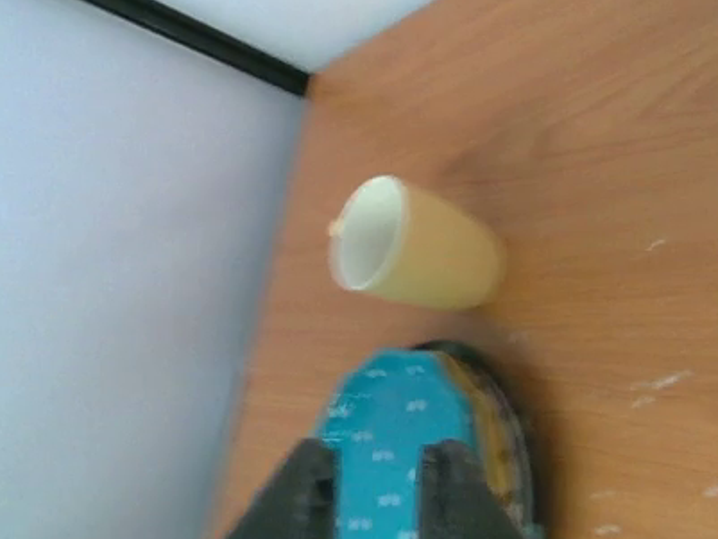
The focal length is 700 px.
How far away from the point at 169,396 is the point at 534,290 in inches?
20.70

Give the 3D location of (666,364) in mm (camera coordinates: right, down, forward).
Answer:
(169, 52, 384)

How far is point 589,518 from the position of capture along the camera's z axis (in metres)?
0.396

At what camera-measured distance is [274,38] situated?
854 mm

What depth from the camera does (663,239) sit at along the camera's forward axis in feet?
1.340

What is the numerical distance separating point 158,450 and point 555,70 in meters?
0.619

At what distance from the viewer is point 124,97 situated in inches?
32.94

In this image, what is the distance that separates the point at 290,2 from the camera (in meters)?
0.769

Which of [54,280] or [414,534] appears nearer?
[414,534]

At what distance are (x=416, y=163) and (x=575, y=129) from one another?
0.618ft

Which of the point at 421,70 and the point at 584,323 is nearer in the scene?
the point at 584,323

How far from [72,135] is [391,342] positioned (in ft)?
1.520

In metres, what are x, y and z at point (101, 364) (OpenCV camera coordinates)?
(-0.294, 0.108, 0.812)

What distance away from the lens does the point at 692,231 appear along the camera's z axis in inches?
15.53

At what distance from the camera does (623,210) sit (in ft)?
1.437

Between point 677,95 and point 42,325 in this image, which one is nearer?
point 677,95

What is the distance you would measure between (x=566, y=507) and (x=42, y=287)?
609 mm

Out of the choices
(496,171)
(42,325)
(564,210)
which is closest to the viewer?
(564,210)

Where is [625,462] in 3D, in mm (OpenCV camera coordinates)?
(147, 106, 388)

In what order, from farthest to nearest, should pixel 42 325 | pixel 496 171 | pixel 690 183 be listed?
pixel 42 325
pixel 496 171
pixel 690 183

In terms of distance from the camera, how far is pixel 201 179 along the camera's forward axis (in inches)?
34.87

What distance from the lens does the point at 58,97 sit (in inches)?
31.29

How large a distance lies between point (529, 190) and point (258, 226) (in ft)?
1.590
